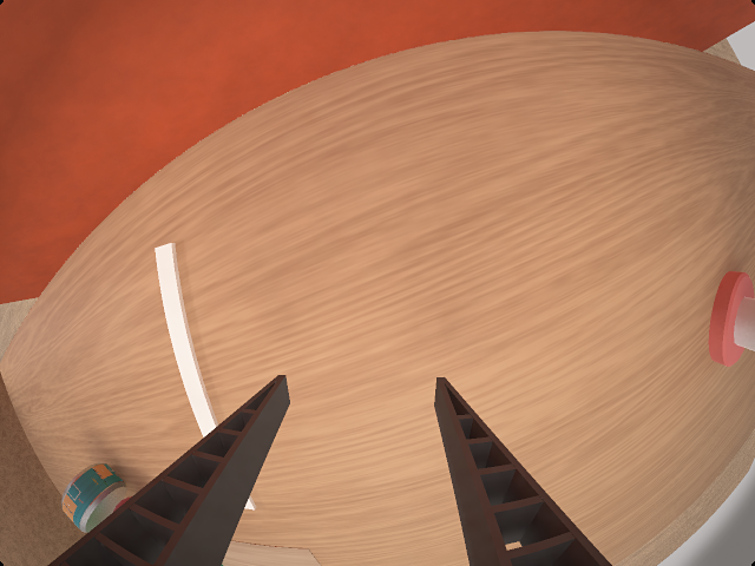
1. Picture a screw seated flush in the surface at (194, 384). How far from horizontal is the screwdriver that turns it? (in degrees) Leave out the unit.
89
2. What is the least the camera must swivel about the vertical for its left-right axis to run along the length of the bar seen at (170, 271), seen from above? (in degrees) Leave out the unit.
81
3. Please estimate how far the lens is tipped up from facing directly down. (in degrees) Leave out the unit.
6
